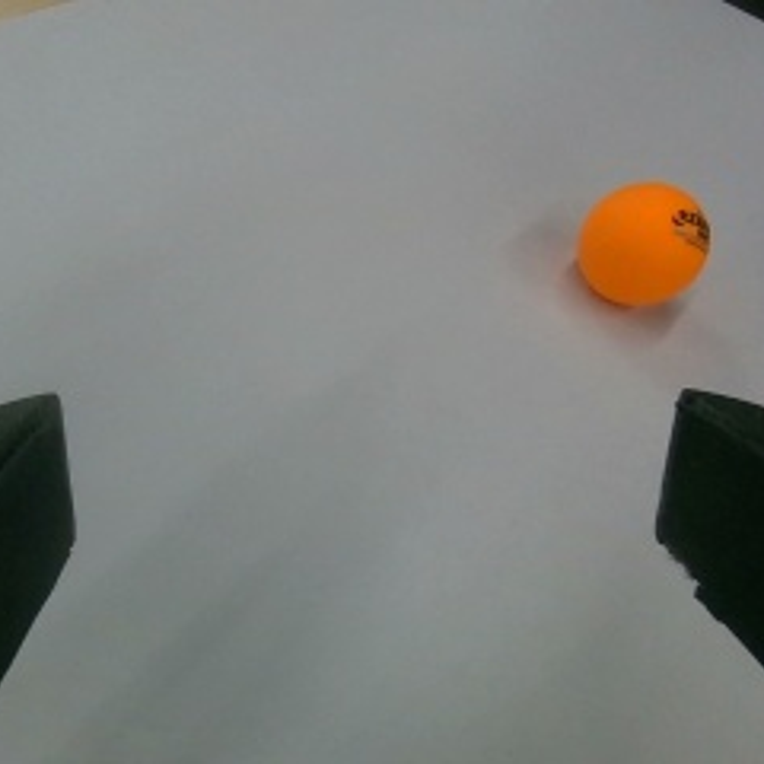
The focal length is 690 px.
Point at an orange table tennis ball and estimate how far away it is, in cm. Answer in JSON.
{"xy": [644, 230], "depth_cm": 21.2}
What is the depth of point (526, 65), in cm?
32.4
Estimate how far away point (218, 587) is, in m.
0.17
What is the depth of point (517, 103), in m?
0.30
